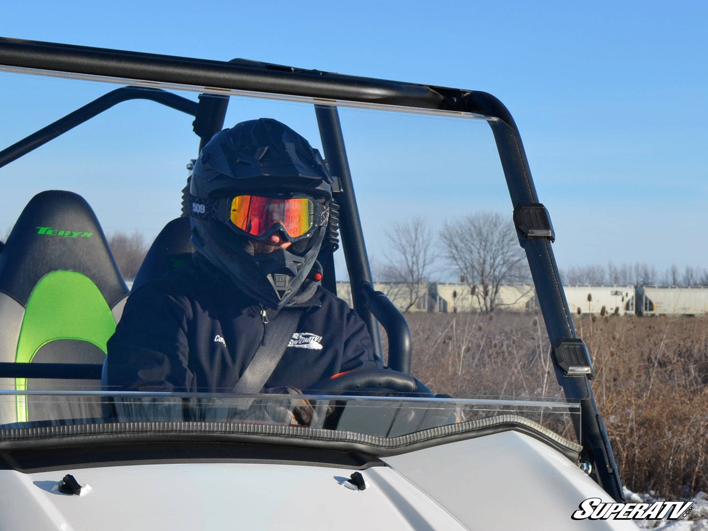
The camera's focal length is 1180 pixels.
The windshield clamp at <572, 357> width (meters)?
0.062 meters
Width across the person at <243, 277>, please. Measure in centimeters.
49.4 centimeters
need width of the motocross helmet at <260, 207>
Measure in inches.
10.0 inches
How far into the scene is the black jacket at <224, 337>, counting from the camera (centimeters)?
206.9 centimeters
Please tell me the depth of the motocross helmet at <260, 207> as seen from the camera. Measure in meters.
2.127 meters
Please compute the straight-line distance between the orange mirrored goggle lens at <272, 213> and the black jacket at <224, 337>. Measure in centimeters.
24.4 centimeters
